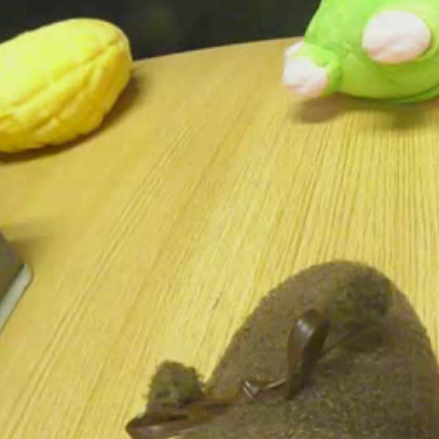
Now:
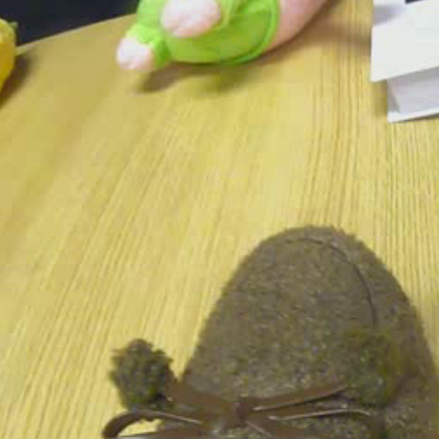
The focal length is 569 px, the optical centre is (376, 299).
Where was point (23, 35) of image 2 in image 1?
[136, 49]
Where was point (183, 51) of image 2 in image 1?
[357, 81]
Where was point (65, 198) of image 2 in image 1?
[236, 229]
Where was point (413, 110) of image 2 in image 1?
out of view
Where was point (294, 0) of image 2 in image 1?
out of view
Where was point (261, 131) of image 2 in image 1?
out of view
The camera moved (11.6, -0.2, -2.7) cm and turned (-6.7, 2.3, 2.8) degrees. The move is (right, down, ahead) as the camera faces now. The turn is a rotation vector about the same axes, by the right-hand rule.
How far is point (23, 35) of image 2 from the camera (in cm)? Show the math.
Match in image 1: (136, 49)
Lens distortion: too large to triangulate
Estimated depth ≈ 62.7 cm
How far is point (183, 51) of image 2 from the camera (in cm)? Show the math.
Match in image 1: (357, 81)
Lens distortion: too large to triangulate
Estimated depth ≈ 37.8 cm
